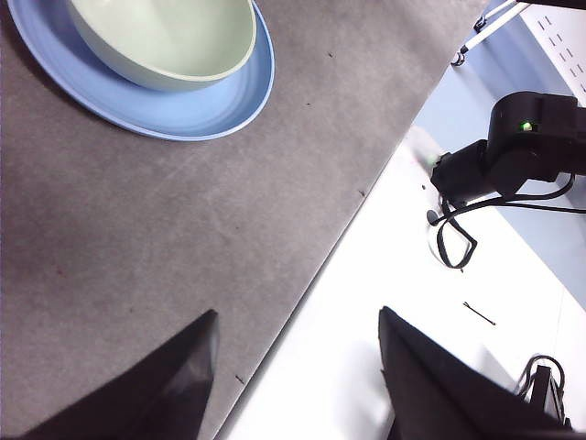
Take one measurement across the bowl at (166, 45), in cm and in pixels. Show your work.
True span ≈ 12.0 cm
Opposite edges: (88, 45), (254, 45)
Span in the image = 254 - 88 = 166 px
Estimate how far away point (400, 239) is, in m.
0.442
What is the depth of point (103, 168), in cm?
29.0
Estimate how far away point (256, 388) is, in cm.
30.9
